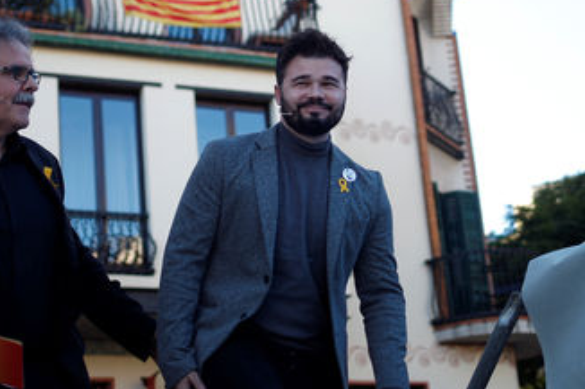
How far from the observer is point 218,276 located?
4.67 meters

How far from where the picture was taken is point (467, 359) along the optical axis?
2052 cm

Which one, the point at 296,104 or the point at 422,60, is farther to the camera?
the point at 422,60

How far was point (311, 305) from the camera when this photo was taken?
460cm

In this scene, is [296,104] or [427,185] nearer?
[296,104]

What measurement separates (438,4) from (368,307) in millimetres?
19704

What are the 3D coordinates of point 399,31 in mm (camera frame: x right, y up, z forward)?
(1855, 2837, 22493)

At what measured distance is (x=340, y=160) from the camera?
4973 mm

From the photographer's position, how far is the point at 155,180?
62.7 ft

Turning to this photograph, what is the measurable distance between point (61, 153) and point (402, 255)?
5.79 metres

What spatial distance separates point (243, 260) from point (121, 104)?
1517 cm

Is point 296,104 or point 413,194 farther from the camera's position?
point 413,194

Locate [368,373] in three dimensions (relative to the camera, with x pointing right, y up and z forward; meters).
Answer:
(1.12, -2.63, 19.28)

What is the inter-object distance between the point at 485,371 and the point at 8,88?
195 cm

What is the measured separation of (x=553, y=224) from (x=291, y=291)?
23883 millimetres

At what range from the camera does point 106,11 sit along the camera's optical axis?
1973 centimetres

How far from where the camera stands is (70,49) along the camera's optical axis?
1915cm

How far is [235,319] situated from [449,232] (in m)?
17.6

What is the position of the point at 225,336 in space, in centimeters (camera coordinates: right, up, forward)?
(-23, -48, 446)

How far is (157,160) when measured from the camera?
63.0 ft

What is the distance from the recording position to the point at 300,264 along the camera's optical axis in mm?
4643
